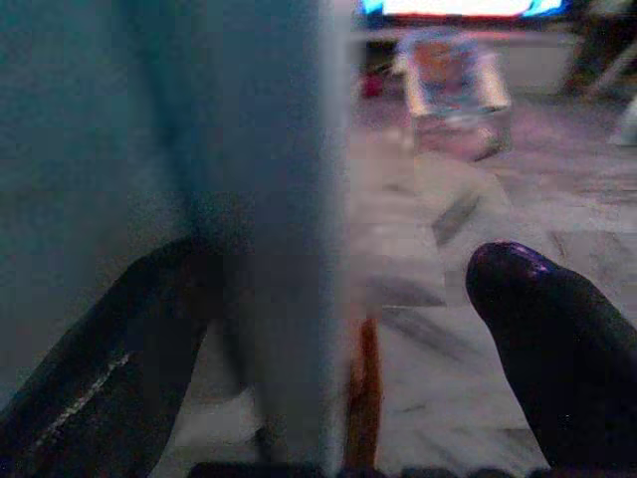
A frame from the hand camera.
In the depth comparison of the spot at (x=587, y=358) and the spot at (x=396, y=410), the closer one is the spot at (x=587, y=358).
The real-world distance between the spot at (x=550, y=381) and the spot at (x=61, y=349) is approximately three inches.
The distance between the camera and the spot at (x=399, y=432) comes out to thirty-three inches.
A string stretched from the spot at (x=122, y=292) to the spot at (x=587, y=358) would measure three inches.
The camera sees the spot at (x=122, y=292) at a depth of three inches.
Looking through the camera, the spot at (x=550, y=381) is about three inches away.
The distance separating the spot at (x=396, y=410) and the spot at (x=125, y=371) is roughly thirty-five inches.
